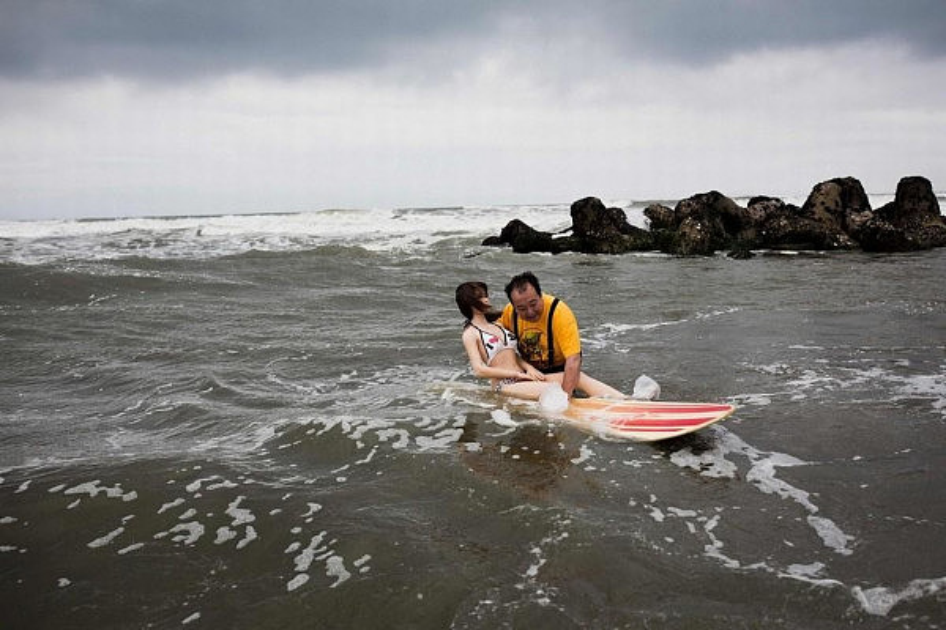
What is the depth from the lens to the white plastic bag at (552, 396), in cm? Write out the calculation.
Opposite edges: (538, 399), (568, 399)
Physical span across the line of sight: about 29.6 cm
Span in pixels = 568 - 538 = 30 px
Focal length: about 680 px
Depth = focal length * physical span / span in pixels = 680 * 29.6 / 30 = 670.9 cm
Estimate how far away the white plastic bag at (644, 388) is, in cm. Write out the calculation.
Opposite edges: (632, 389), (661, 389)
Physical span across the line of sight: about 28.2 cm
Span in pixels = 661 - 632 = 29 px
Depth = focal length * physical span / span in pixels = 680 * 28.2 / 29 = 661.2 cm
